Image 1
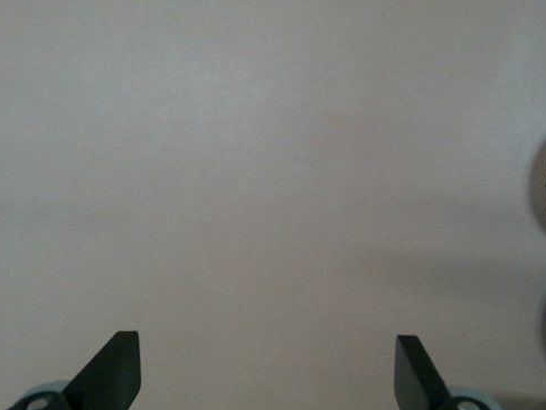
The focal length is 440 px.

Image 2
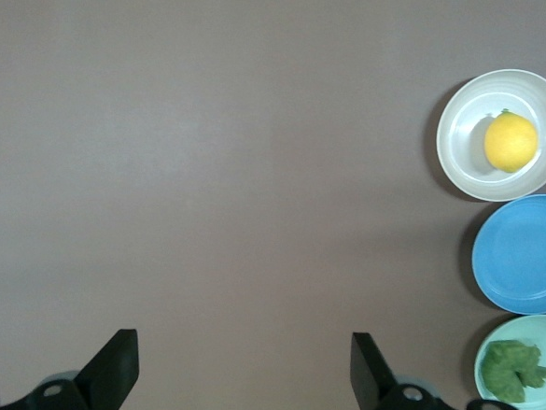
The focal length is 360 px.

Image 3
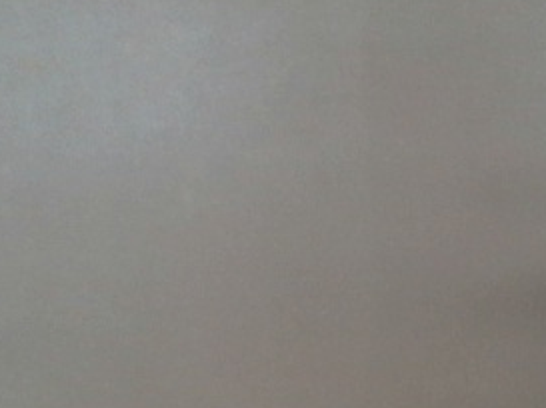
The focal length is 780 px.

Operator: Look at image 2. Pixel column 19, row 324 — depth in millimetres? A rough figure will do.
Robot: It's 647 mm away.
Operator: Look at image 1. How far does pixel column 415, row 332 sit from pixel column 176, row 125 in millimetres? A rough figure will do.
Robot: Looks like 452 mm.
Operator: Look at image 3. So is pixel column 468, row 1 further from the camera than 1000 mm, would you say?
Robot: No
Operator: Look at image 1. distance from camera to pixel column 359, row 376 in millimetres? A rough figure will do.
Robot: Depth: 636 mm.
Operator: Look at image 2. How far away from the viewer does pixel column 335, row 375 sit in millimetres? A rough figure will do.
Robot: It's about 639 mm away.
